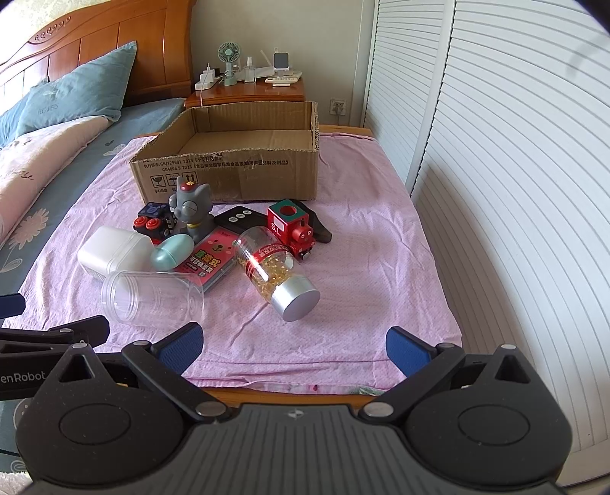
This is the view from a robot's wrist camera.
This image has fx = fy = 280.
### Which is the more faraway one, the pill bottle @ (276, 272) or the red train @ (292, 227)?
The red train

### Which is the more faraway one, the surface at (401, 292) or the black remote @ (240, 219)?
The black remote @ (240, 219)

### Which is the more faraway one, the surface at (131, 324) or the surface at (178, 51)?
The surface at (178, 51)

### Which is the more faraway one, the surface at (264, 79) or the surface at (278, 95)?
The surface at (264, 79)

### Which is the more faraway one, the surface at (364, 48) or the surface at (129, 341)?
The surface at (364, 48)

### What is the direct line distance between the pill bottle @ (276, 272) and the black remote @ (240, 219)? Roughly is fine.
11 cm

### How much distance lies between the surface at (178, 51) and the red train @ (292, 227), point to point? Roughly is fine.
117 cm

